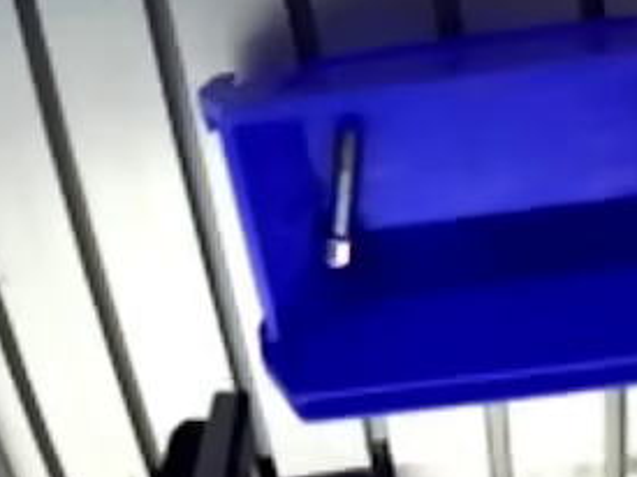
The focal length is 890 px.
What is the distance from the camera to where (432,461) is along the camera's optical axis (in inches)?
14.28

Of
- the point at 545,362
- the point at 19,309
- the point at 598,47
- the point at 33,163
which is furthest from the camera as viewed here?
the point at 19,309

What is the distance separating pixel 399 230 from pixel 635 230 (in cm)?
8.8

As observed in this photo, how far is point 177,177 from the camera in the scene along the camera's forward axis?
0.329m

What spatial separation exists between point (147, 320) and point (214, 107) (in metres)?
0.125

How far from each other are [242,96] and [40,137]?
10.9 cm

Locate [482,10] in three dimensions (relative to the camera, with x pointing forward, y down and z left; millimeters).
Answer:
(296, -79, -56)

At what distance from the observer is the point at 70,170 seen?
1.113ft

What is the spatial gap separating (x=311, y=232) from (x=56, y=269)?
10.9cm

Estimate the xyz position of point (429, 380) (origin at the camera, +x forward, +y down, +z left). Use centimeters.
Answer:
(27.2, 4.4, -3.4)

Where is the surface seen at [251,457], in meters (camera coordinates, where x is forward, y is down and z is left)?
(0.150, 0.038, 0.012)

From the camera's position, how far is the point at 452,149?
1.029 ft

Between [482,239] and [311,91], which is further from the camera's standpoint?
[482,239]

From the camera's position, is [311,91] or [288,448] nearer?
[311,91]

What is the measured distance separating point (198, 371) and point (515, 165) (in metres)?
0.151

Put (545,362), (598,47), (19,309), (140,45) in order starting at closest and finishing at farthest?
(598,47)
(545,362)
(140,45)
(19,309)

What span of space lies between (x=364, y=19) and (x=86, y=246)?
14.2cm

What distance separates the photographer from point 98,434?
1.236ft

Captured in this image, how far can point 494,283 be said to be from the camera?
0.312 metres

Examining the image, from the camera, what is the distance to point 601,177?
31.1 cm

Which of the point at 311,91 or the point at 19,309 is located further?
the point at 19,309

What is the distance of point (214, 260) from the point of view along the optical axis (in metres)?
0.346

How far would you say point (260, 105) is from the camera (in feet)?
0.812
